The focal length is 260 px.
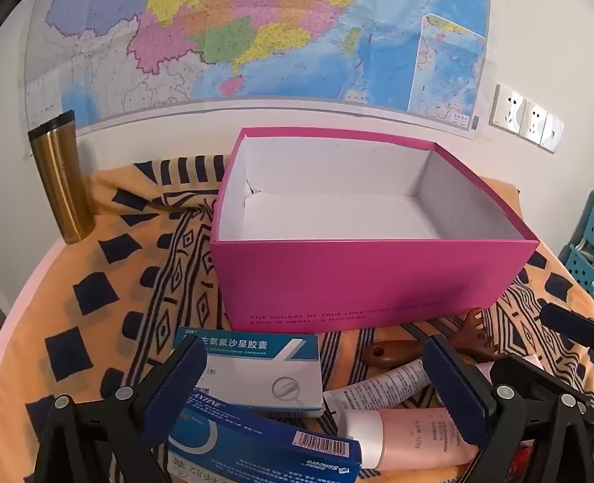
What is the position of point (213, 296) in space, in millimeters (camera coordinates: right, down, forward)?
(-79, 51, 234)

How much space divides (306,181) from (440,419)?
1.064 ft

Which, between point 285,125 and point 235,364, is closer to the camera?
point 235,364

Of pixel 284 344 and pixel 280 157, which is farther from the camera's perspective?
pixel 280 157

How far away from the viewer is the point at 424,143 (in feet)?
1.10

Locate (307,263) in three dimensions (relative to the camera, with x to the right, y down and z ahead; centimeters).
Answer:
(0.6, 1.3, 15.2)

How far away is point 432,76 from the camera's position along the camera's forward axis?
306mm

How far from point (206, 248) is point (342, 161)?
213mm

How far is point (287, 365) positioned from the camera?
0.16m

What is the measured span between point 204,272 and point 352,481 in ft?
0.74

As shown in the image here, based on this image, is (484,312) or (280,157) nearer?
(484,312)

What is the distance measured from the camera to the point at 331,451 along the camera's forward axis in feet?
0.32

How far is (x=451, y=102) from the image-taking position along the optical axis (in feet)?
1.08

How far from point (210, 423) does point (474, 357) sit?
221mm

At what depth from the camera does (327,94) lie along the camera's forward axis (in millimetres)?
334

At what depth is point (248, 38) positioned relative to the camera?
0.909 ft

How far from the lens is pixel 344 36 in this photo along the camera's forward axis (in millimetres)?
279

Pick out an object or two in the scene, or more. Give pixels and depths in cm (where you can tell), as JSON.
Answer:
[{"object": "wooden comb", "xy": [475, 337], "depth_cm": 19.1}, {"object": "peach tube", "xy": [416, 437], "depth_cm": 11.4}, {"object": "open pink box", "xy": [356, 277], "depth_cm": 16.5}, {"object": "gold tumbler", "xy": [60, 179]}]
